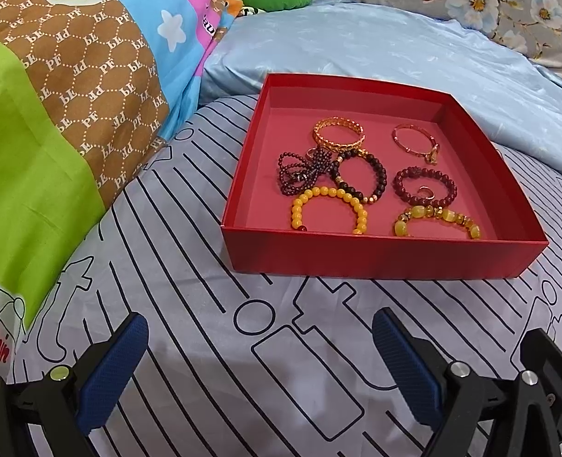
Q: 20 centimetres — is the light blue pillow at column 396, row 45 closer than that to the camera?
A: No.
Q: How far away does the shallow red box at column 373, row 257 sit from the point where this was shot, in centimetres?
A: Depth: 16.7 centimetres.
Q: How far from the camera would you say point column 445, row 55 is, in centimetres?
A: It's 46.3 centimetres away.
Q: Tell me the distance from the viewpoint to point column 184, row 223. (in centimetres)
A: That's 22.2 centimetres.
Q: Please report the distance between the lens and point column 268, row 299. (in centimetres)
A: Approximately 18.3 centimetres.
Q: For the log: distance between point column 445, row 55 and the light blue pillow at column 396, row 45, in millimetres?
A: Looks like 127 millimetres.
